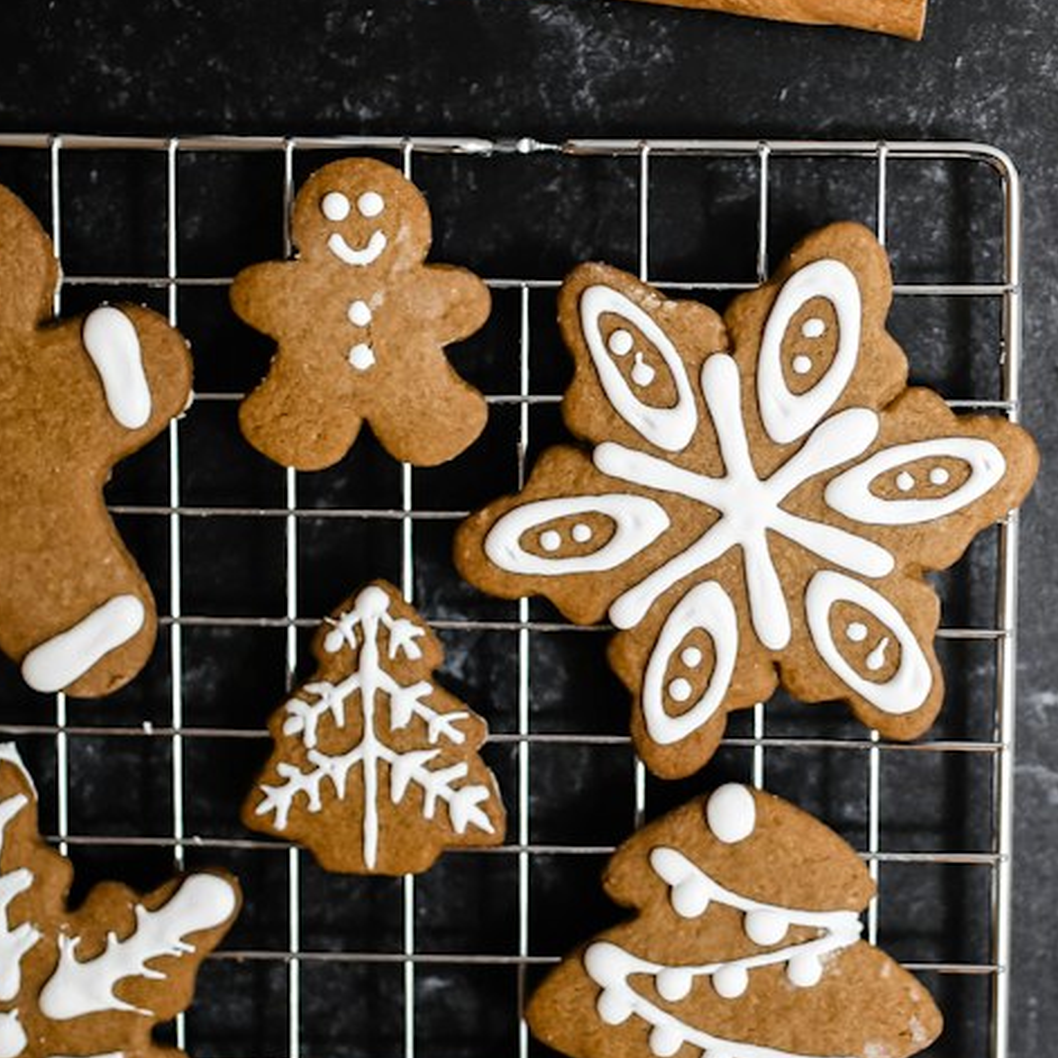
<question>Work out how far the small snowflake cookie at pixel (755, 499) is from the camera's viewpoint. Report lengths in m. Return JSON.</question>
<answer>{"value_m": 0.396}</answer>
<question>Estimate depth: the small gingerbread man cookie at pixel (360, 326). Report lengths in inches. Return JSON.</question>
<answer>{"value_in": 15.5}</answer>
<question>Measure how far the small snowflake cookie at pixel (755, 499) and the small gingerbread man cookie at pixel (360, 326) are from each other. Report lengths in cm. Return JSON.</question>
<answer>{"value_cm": 7.0}</answer>
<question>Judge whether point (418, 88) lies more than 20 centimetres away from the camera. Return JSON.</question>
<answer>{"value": true}</answer>
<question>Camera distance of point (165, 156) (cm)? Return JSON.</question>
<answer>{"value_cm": 40.8}</answer>
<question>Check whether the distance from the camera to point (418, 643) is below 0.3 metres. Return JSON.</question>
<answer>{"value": false}</answer>
